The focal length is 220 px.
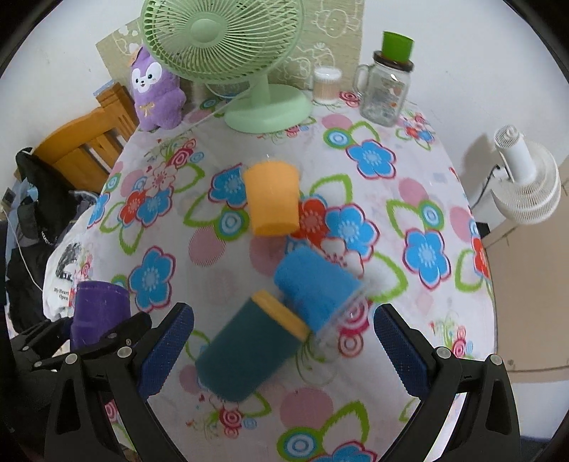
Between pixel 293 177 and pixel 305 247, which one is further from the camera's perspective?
pixel 293 177

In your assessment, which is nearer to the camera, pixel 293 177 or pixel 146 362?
pixel 146 362

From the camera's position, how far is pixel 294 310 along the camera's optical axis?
0.190 m

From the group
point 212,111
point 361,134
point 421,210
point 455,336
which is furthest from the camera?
point 212,111

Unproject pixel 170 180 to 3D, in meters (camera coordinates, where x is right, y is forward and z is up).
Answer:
(-0.190, 0.326, 0.107)

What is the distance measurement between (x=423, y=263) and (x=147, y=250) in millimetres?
382

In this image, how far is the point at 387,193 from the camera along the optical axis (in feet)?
0.932

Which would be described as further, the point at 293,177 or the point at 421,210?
the point at 421,210

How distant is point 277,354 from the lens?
17.4cm

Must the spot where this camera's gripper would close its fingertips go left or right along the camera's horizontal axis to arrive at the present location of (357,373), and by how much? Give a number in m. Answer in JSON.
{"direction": "right", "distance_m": 0.081}

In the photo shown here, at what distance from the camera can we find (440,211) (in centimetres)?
26.7

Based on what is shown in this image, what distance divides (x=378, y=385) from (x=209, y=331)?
204 mm

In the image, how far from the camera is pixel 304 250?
21.1cm

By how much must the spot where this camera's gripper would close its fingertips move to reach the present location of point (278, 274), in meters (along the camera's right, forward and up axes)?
(-0.005, 0.075, 0.007)

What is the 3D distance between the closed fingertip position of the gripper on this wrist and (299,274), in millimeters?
67

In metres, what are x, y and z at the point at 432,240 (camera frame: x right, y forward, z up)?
(0.206, 0.251, 0.004)

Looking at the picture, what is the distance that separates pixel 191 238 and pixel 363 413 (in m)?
0.307

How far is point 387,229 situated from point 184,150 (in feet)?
1.207

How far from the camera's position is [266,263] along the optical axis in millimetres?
257

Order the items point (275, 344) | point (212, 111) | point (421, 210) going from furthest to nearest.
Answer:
point (212, 111)
point (421, 210)
point (275, 344)

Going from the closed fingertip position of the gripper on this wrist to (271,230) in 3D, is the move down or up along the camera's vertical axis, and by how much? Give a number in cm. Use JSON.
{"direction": "up", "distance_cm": 5.1}

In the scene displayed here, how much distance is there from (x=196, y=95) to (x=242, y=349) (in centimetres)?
55.1

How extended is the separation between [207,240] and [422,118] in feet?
1.649

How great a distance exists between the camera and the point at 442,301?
217 mm

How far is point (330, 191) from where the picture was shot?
292 millimetres

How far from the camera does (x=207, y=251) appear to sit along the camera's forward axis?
10.59 inches

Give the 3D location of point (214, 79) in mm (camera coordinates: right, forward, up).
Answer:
(-100, 246, 243)
